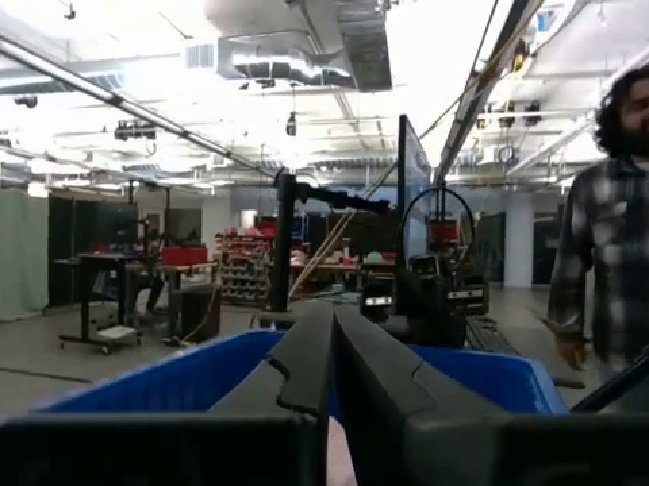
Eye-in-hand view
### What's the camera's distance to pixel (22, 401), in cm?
Approximately 296.3 cm.

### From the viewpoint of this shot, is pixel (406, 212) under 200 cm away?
yes

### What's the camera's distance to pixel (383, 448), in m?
Its depth is about 0.068 m.

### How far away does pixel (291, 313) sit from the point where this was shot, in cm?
Maybe 121.9 cm.

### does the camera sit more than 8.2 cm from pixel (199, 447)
no

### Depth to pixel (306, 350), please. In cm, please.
About 7.8 cm from the camera.

